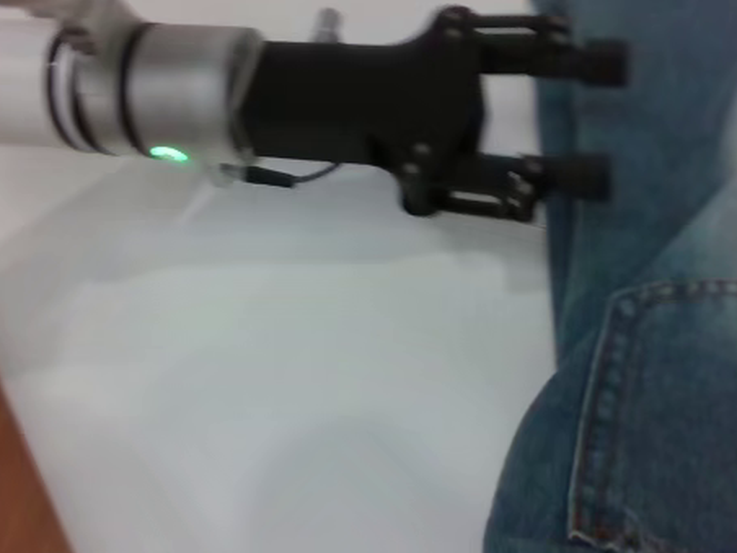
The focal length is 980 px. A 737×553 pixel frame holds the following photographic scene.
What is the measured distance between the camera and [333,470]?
0.39 metres

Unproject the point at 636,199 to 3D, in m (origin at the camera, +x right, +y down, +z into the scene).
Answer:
(0.112, -0.032, 0.419)

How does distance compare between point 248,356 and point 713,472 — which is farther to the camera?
point 248,356

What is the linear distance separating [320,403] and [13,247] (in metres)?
0.28

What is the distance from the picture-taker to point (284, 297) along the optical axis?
47.1 centimetres

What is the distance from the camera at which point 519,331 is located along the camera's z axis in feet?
1.31

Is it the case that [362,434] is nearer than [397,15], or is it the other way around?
[362,434]

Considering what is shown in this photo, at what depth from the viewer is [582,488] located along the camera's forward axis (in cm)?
32.7

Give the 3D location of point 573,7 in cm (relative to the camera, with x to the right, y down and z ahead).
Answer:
(10.6, -14.0, 52.3)

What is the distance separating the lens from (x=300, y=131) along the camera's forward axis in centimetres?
39.8

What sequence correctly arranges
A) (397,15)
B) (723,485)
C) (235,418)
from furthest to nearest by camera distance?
(397,15), (235,418), (723,485)

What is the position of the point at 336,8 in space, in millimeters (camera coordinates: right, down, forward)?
(-20, -170, 636)

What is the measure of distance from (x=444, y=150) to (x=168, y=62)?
0.12 m

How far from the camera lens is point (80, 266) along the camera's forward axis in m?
0.56

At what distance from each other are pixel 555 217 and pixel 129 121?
0.596 feet

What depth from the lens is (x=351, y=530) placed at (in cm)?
36.8

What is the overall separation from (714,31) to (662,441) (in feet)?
0.74

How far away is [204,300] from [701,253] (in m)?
0.24

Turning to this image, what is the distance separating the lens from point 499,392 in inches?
15.10

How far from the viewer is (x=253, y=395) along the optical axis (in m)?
0.43

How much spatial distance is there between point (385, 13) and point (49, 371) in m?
0.29

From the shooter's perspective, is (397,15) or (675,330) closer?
(675,330)

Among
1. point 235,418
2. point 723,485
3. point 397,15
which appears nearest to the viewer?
point 723,485
